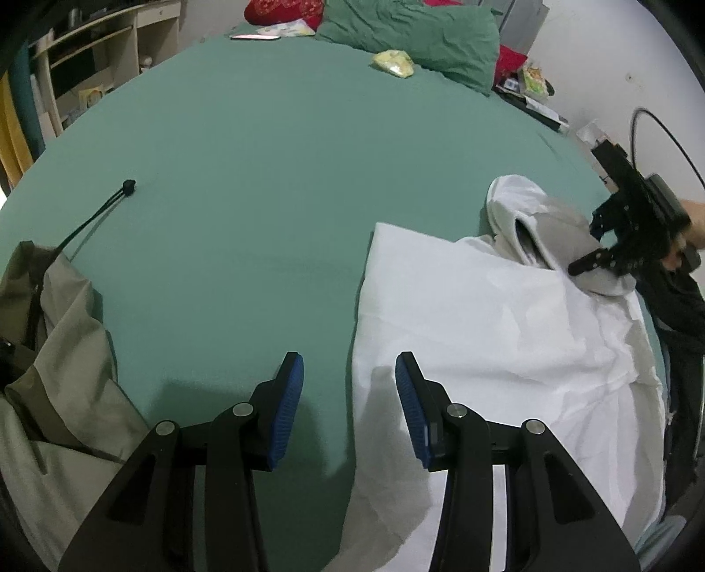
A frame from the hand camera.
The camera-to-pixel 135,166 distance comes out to 184 millimetres.
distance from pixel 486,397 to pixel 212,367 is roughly 163 millimetres
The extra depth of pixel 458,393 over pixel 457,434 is 78 millimetres.
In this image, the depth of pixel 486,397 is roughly 148 millimetres.
